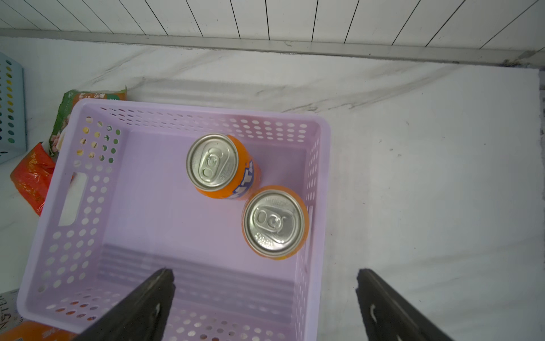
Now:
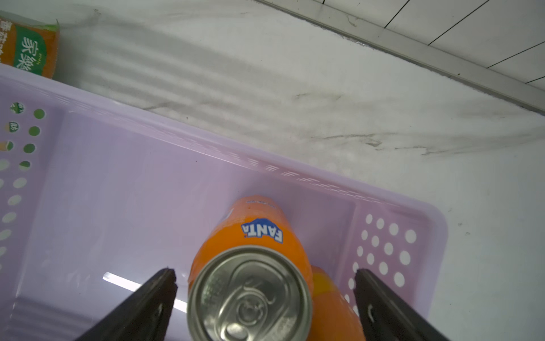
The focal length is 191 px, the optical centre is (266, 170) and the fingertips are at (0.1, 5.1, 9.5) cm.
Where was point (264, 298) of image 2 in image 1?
[218, 156]
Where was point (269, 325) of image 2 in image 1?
[220, 166]
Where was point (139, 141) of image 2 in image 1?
[168, 139]
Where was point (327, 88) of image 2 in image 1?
[275, 84]
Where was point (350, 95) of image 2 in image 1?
[291, 84]
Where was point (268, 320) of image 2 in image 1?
[219, 164]
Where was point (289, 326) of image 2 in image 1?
[229, 165]
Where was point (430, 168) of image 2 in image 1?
[356, 115]
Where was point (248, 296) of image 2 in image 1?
[210, 155]
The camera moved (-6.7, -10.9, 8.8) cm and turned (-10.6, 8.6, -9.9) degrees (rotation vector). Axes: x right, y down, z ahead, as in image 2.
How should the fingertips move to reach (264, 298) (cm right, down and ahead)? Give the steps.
In image 1: (218, 156)
Lens distortion: small
With the camera's turn undone = (218, 156) rotated by (10.6, -8.6, 9.9) degrees = (190, 106)
Parallax in y = 106 - 298 = -192 px
Pixels from centre = 106 - 170 = -64 px
Depth = (focal length * move down - pixels from centre * move ahead) / parallax = (191 * (-10.9) - (-64) * 8.8) / (-192) = (-2081.9 - (-563.2)) / (-192) = -1518.7 / (-192) = 7.9 cm
Right of the camera ≈ 0.0 cm
Down from the camera ≈ 5.0 cm
Offset = (right, down, depth) - fingertips = (0.0, 5.0, 7.9) - (0.1, 5.1, 9.5) = (-0.1, -0.1, -1.6) cm
Between the fingers? yes
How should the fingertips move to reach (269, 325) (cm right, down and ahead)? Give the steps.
In image 1: (220, 166)
Lens distortion: small
With the camera's turn undone = (220, 166) rotated by (10.6, -8.6, 9.9) degrees = (191, 118)
Parallax in y = 118 - 325 = -207 px
Pixels from centre = 118 - 170 = -52 px
Depth = (focal length * move down - pixels from centre * move ahead) / parallax = (191 * (-10.9) - (-52) * 8.8) / (-207) = (-2081.9 - (-457.6)) / (-207) = -1624.3 / (-207) = 7.8 cm
Right of the camera ≈ 0.2 cm
Down from the camera ≈ 5.9 cm
Offset = (right, down, depth) - fingertips = (0.2, 5.9, 7.8) - (0.1, 5.1, 9.5) = (0.1, 0.8, -1.7) cm
Between the fingers? yes
